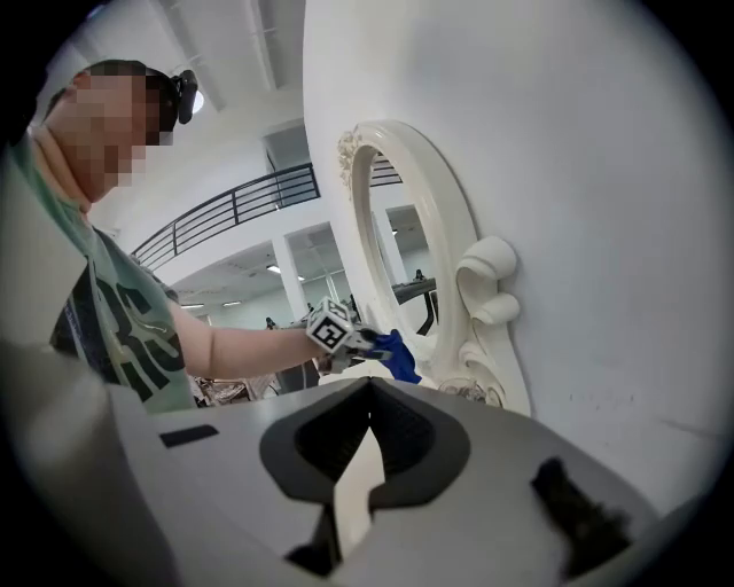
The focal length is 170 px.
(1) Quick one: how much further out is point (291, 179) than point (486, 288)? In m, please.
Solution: 2.69 m.
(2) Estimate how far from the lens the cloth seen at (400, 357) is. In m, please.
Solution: 0.34 m.
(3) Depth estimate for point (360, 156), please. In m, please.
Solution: 0.39 m.
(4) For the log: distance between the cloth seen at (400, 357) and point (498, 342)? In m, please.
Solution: 0.21 m.
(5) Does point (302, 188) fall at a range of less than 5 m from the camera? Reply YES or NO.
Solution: YES.
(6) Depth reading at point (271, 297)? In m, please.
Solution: 4.47 m.
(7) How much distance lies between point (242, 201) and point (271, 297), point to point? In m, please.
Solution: 2.62 m.
